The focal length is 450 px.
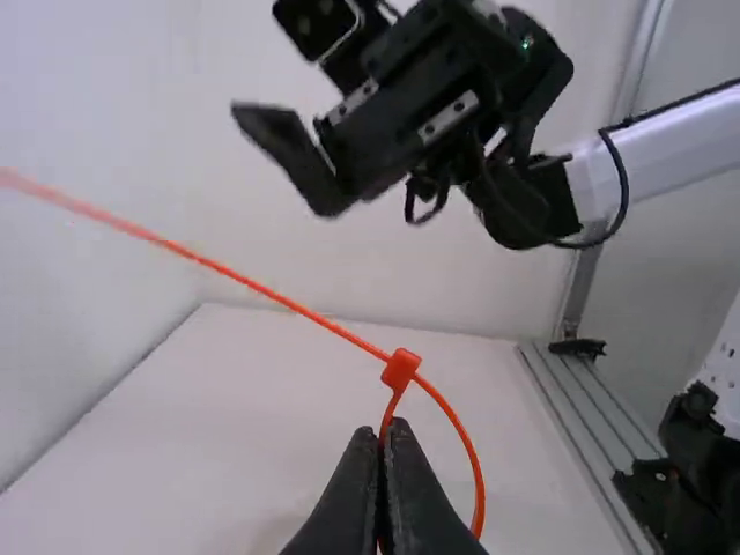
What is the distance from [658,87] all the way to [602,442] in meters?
0.655

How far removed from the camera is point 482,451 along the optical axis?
2.047 ft

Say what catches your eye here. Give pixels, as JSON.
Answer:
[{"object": "tie", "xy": [401, 368]}]

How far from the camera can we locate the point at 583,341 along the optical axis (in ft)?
2.873

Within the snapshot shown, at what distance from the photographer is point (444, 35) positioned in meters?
0.241

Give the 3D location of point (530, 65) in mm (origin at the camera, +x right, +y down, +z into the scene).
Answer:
(102, -147, 304)

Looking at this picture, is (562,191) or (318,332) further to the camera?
(318,332)

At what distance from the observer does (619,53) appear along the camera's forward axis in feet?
2.688

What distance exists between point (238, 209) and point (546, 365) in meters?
0.683

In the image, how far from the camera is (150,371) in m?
0.704

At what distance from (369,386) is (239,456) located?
24.8cm

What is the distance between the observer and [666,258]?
3.093 ft

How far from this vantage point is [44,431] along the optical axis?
0.544 m

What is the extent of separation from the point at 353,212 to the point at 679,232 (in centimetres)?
67.5

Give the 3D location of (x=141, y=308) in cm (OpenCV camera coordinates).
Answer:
(-39.5, 4.3, 74.3)

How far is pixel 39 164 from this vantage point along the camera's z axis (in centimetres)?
49.6

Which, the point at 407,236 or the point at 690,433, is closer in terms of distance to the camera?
the point at 690,433

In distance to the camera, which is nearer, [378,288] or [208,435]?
[208,435]
